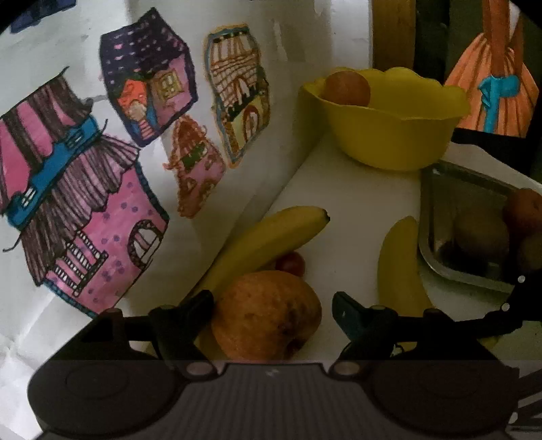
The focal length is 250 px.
Is it more than 6.3cm from the camera to the brown pear at <268, 315>?
Options: Yes | No
Yes
Depth reading at point <473, 283>?
Options: 16.5cm | 3.8cm | 1.8cm | 7.9cm
16.5cm
Guess how far point <294, 32> is from the lens.
Options: 5.4cm | 2.7cm | 21.2cm | 10.7cm
21.2cm
